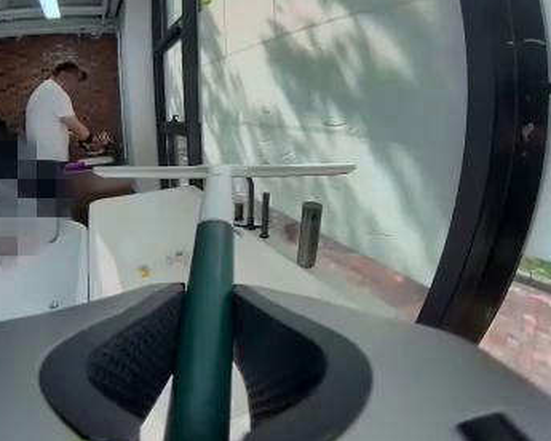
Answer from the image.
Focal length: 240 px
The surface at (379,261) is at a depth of 90.1 cm.
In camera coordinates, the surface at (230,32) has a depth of 109.6 cm.
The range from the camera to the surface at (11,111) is 205.1 cm.
